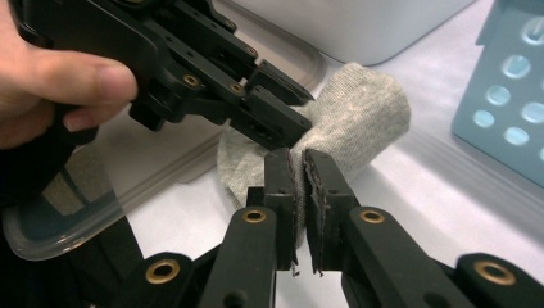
Question: what is the distance from camera to the spot at (140, 132) minus the distance to the spot at (95, 81)
Answer: approx. 9.7 cm

Question: Does the spot at (539, 164) sit beyond the 22 cm mark from the camera? Yes or no?
Answer: no

Question: How much distance separates the camera from the spot at (119, 21)?
Answer: approx. 9.9 cm

Question: What is the distance between the camera and the spot at (481, 69)?
Answer: approx. 12.3 cm

Question: The spot at (45, 141) — depth?
Answer: approx. 15.7 cm

